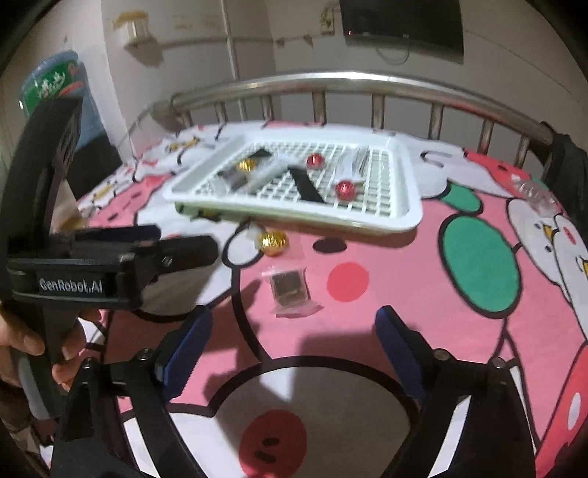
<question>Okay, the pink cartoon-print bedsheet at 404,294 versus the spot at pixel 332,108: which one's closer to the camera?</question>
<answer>The pink cartoon-print bedsheet at 404,294 sits closer.</answer>
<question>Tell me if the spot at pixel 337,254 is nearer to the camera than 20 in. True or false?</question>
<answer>true</answer>
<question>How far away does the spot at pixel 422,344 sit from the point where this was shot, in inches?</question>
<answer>About 2.8 in.</answer>
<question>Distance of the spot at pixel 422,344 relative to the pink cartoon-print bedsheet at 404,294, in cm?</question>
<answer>Straight line: 10.7 cm.</answer>
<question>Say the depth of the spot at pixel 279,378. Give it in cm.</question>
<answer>That's 13.6 cm.</answer>
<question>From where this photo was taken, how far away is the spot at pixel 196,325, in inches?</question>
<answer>Close to 3.5 in.</answer>
